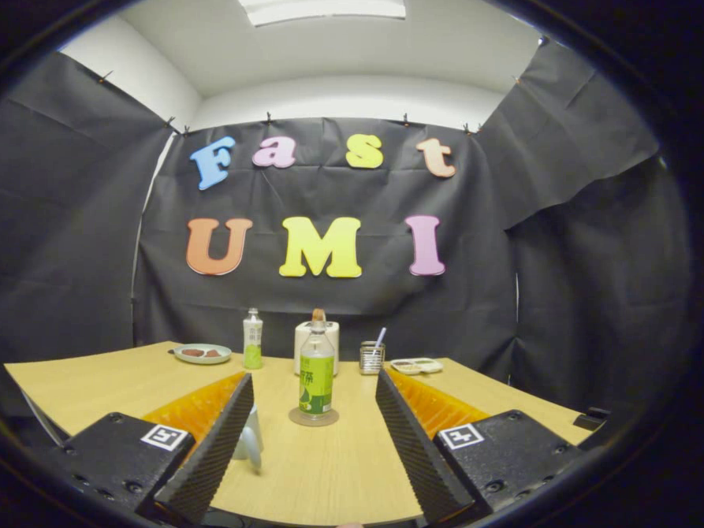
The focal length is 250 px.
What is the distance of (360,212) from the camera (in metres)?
1.118

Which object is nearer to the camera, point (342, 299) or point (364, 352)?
point (364, 352)

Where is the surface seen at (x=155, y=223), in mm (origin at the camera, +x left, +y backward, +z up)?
(973, -981, 249)

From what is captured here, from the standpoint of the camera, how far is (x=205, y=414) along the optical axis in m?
0.079

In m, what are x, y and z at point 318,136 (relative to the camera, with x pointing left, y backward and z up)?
(0.154, -1.206, 0.793)

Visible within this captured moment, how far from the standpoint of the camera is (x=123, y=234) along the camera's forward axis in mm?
839

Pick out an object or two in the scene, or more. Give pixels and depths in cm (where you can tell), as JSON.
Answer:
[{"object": "round coaster", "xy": [313, 417], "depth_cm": 37.0}, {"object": "shallow tray", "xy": [416, 366], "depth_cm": 72.1}, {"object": "pale cup", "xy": [249, 441], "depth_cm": 21.0}, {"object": "wooden table", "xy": [311, 471]}, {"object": "white appliance", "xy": [301, 341]}, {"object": "spoon", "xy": [381, 335], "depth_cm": 78.9}]

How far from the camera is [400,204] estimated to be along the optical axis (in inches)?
44.11

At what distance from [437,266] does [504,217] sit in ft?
1.476

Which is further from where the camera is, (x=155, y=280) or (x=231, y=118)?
(x=231, y=118)

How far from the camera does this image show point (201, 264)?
98.5 cm

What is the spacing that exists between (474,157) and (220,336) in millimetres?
1589

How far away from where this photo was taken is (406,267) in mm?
1027

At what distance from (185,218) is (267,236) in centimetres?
45.8

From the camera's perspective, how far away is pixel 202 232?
1.026 meters

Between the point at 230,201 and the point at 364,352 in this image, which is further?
the point at 230,201

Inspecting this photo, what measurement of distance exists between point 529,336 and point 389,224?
2.730ft

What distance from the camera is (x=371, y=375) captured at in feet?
2.237
